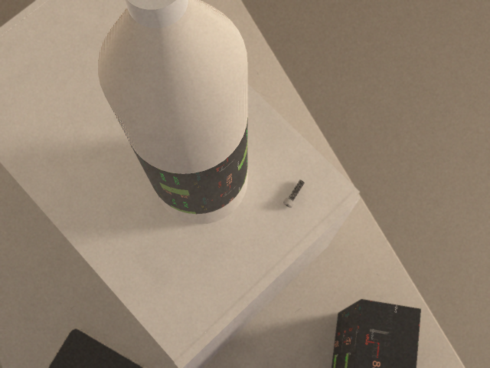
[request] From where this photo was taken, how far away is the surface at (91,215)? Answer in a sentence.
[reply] Its depth is about 57.0 cm.
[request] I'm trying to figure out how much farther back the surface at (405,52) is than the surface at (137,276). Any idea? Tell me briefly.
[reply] Estimated 126.3 cm.
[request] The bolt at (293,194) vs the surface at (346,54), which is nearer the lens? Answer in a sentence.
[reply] The bolt at (293,194) is in front.
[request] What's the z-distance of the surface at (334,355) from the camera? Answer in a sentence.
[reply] The depth is 75.8 cm.
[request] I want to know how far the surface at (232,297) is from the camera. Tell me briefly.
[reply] 54.7 cm.
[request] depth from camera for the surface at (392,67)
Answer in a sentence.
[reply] I'd estimate 180.2 cm.
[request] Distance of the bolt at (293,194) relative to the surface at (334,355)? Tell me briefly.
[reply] Straight line: 28.7 cm.
